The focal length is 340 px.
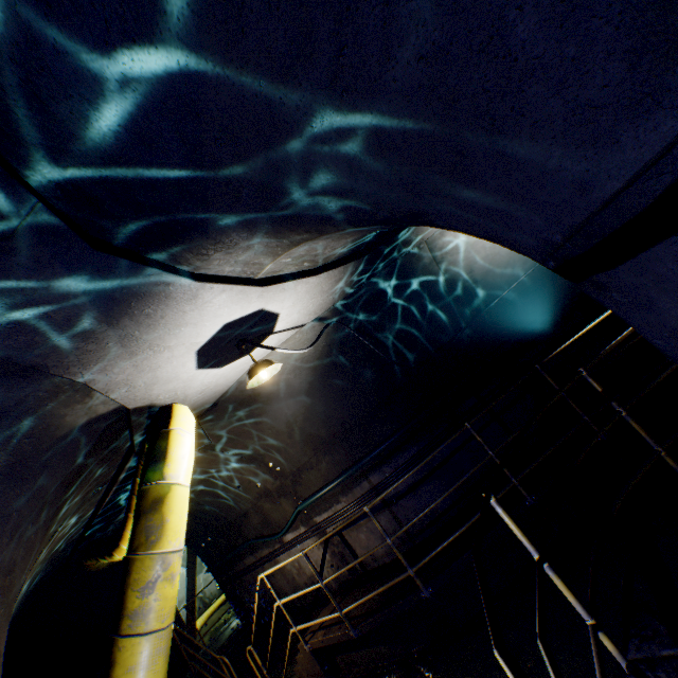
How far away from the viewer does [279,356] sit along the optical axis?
5297mm

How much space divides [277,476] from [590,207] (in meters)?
7.01

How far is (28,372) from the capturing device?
235 centimetres

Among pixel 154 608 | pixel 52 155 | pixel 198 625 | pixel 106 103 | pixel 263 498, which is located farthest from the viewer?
pixel 198 625

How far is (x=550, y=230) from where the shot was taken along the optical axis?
1.49 metres

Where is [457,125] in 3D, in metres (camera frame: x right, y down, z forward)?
(0.44, -0.79, 1.26)

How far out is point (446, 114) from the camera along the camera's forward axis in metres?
1.24

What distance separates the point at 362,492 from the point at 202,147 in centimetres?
601

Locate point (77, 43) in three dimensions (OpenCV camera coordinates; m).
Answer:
(-0.86, -0.97, 1.12)

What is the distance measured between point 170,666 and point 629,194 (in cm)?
1661

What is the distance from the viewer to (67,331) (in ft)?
7.10

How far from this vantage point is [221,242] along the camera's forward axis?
2.40 m

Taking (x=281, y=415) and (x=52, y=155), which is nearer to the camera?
(x=52, y=155)

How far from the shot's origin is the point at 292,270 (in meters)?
3.61

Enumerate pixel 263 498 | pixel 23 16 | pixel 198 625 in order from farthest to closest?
pixel 198 625
pixel 263 498
pixel 23 16

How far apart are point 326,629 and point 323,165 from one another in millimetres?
6614

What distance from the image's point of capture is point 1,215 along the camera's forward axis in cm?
143

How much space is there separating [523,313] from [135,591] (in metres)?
6.83

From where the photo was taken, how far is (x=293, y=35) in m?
1.13

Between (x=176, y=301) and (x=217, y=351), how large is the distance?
4.07 ft

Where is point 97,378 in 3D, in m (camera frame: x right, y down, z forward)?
(-1.98, 0.33, 2.78)

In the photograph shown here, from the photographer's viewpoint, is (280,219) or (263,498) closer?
(280,219)

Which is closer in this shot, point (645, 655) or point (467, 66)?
point (467, 66)
